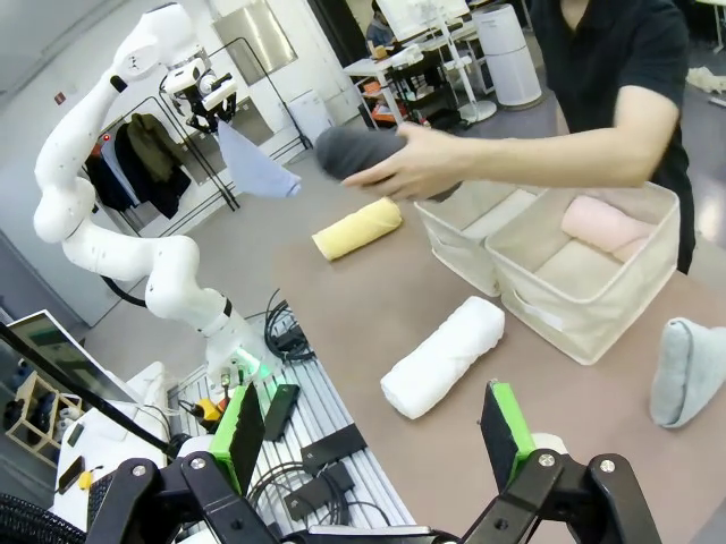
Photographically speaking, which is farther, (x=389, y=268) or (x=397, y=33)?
(x=397, y=33)

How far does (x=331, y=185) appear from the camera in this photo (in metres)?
3.375

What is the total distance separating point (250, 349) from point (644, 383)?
900 millimetres

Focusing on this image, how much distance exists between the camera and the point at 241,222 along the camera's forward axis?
11.943 feet

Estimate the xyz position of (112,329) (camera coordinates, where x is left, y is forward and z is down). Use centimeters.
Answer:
(245.5, 341.7, 46.6)

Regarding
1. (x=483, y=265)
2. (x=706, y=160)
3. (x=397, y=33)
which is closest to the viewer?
(x=483, y=265)

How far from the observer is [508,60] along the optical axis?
9.105 ft

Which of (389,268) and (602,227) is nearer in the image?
(602,227)

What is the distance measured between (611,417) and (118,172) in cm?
405.5

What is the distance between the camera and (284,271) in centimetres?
110.1

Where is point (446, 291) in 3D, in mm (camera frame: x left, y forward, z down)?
(-151, 793, 22)

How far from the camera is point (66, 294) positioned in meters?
3.558

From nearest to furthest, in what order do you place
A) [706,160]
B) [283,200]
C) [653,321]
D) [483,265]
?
1. [653,321]
2. [483,265]
3. [706,160]
4. [283,200]

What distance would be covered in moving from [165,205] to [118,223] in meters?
0.543

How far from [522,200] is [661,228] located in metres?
0.400

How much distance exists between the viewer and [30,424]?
177.8cm

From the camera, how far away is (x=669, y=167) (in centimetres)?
61.3

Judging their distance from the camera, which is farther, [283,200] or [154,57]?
[283,200]

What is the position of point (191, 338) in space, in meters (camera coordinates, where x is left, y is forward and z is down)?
(1.226, 2.654, 0.398)

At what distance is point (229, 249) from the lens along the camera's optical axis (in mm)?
3343

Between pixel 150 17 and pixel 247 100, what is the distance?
3522 millimetres

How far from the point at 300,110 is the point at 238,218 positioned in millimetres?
1255

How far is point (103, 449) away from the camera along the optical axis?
99.3cm
